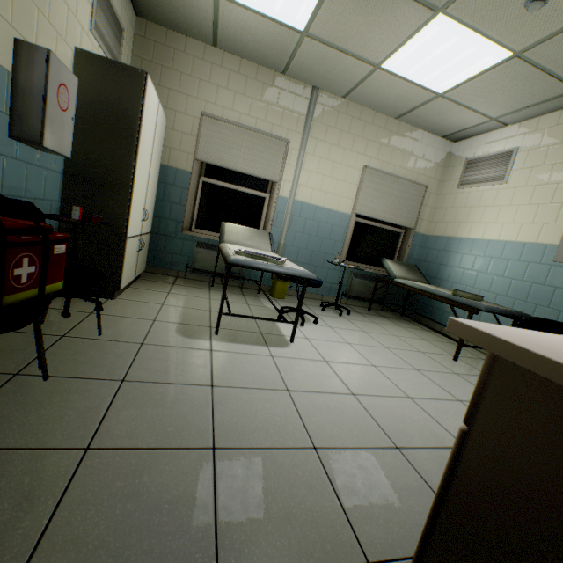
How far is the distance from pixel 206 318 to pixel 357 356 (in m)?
1.58

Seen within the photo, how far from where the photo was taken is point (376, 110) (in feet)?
15.1

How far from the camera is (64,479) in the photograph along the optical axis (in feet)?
3.25

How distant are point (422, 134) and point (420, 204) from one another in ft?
3.94

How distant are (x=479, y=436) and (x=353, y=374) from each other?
5.43 ft

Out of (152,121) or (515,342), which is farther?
(152,121)

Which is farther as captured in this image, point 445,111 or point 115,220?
point 445,111

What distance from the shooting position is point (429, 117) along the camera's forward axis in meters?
4.45

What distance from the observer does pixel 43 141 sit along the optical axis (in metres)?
1.86

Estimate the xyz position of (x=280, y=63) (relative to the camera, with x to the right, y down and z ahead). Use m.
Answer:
(-0.02, -3.04, 3.93)

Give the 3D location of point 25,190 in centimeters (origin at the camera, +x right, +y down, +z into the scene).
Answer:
(-189, -67, 208)

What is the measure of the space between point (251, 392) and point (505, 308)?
3.28 meters

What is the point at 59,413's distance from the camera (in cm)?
127

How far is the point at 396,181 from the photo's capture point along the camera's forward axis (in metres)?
4.98

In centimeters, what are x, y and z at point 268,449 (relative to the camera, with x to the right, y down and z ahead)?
(-6, 80, 134)

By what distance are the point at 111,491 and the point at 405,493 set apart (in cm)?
121

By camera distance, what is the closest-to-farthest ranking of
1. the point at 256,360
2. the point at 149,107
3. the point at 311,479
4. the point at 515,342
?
the point at 515,342
the point at 311,479
the point at 256,360
the point at 149,107

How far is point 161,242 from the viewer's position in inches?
168

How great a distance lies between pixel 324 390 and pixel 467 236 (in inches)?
157

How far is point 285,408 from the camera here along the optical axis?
1682 millimetres

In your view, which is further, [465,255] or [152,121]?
[465,255]

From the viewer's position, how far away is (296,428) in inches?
60.1

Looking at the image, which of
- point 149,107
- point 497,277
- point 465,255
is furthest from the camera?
point 465,255
